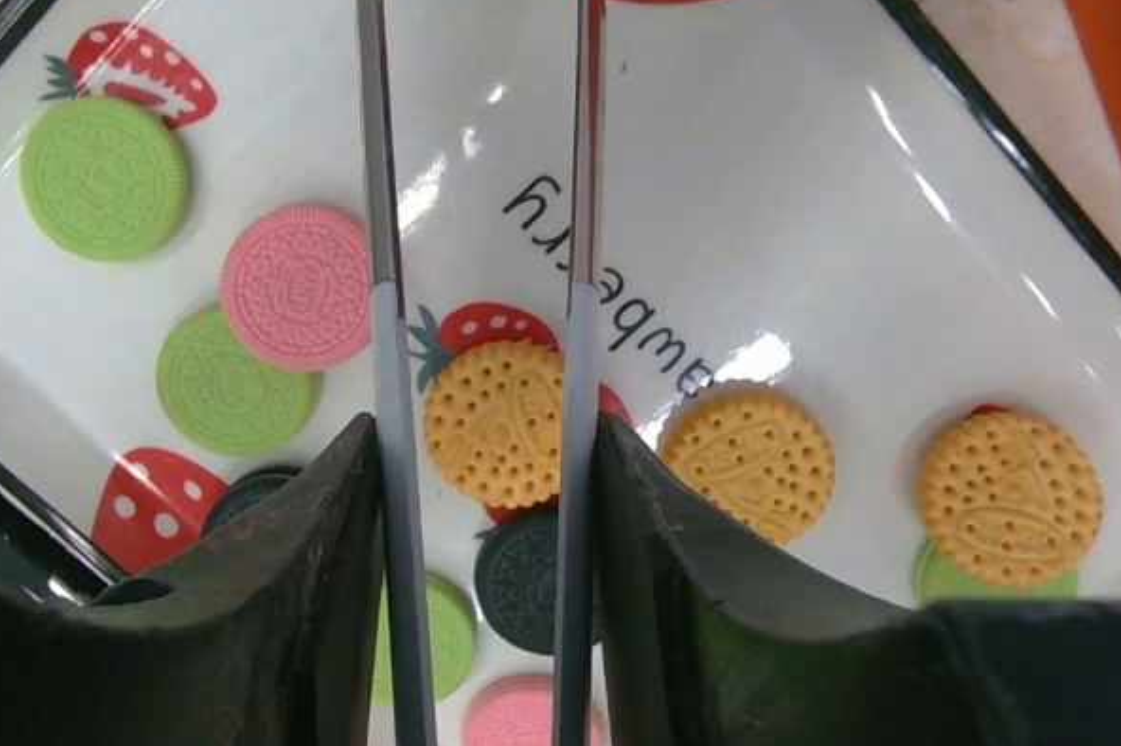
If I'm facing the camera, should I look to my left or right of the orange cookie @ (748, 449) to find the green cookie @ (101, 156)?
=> Right
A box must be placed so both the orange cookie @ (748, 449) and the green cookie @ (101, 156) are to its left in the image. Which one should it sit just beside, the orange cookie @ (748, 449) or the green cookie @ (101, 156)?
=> The orange cookie
